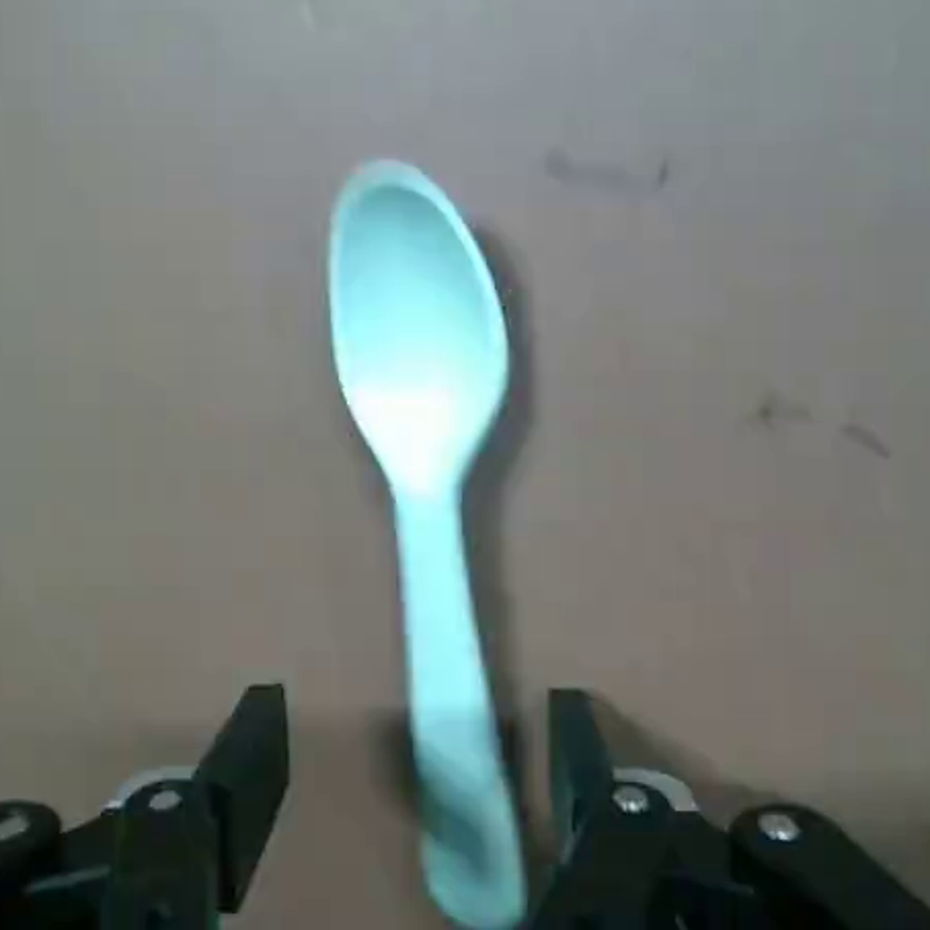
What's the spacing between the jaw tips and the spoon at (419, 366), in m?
The spoon at (419, 366) is 0.07 m away.
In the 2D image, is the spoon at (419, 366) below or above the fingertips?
In the 2D image, the spoon at (419, 366) is above the fingertips.
